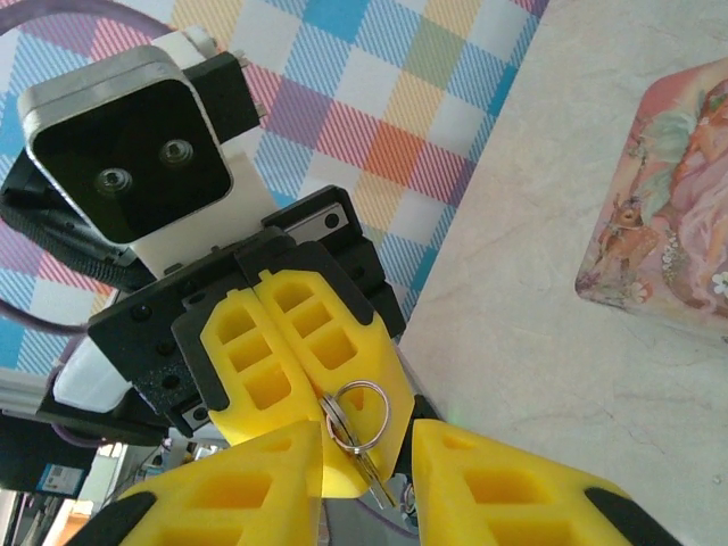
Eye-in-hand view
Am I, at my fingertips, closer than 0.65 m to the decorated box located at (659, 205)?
Yes
